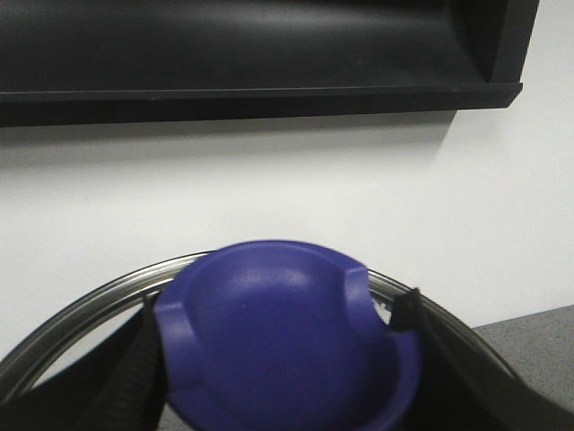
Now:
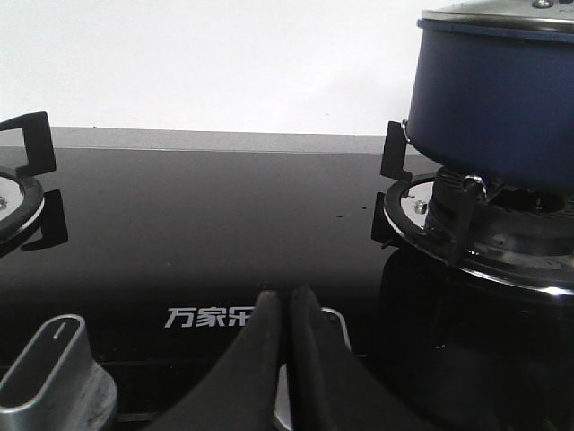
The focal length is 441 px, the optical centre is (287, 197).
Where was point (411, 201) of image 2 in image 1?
out of view
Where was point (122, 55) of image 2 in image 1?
out of view
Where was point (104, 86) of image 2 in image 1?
out of view
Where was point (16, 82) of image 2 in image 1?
out of view
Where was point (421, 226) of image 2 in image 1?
out of view
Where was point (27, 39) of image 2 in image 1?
out of view
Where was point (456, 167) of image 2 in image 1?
out of view
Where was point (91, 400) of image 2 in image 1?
out of view
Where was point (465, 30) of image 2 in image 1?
out of view
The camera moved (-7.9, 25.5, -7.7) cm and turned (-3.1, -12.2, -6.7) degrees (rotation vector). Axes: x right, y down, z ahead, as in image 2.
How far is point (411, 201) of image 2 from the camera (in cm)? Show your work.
Same point in image 1: out of view, so can't triangulate
Depth ≈ 36.1 cm
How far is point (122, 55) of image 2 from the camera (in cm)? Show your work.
Same point in image 1: out of view, so can't triangulate
Depth ≈ 51.1 cm
